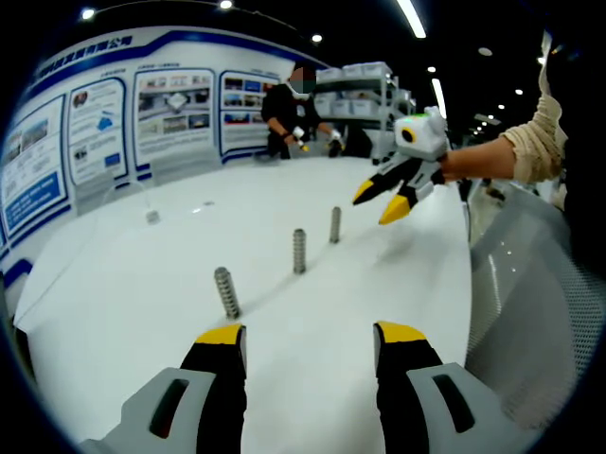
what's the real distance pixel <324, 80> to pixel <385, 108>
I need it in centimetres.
Straight line: 106 cm.

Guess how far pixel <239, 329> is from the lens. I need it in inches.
Around 4 in.

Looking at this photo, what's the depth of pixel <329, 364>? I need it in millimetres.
139 mm.

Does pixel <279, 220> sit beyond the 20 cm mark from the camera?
Yes.

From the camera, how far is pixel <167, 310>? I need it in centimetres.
Depth: 17 cm.

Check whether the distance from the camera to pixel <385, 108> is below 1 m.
No.

